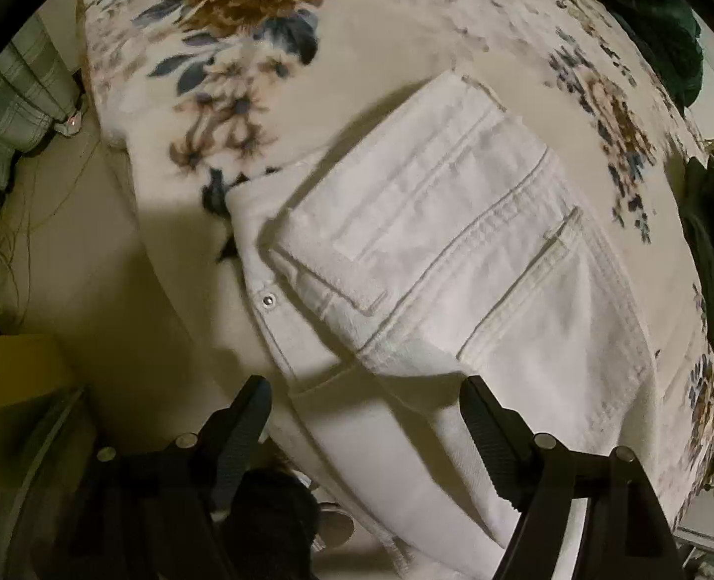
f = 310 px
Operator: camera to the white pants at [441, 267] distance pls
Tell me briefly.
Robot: Depth: 14.3 cm.
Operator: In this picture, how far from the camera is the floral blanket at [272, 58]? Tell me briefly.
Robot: About 14.5 cm.
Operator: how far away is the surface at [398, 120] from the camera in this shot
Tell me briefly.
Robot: About 14.4 cm from the camera.
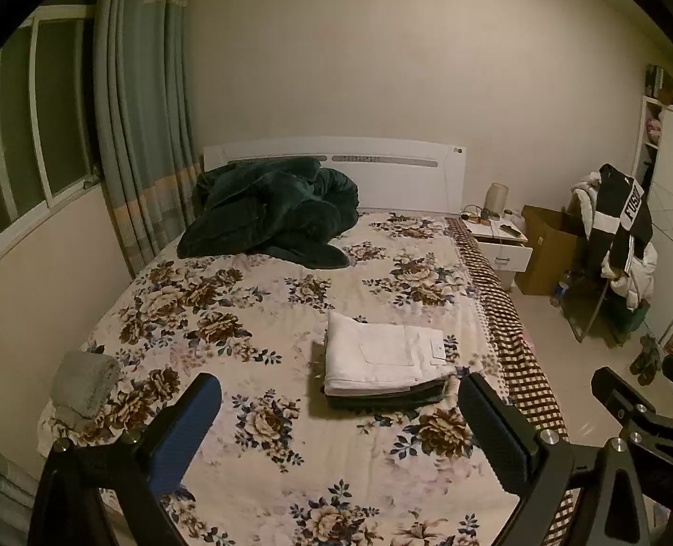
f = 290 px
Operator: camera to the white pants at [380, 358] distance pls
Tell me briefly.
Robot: Depth: 69.3 cm.
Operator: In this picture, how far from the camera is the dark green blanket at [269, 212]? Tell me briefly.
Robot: About 128.6 cm.
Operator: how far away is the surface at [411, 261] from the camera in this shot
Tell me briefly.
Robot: About 134.1 cm from the camera.
